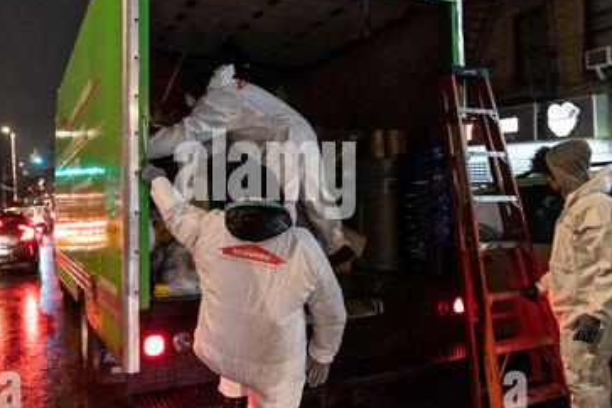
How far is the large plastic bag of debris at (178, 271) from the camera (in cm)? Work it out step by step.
Edge pixels: (174, 239), (174, 296)
Real size ~ 34.4 cm
Apparent size = 296 - 239 = 57 px
Focal length ~ 630 px
Distance from the camera = focal length * real size / apparent size = 630 * 34.4 / 57 = 380.2 cm
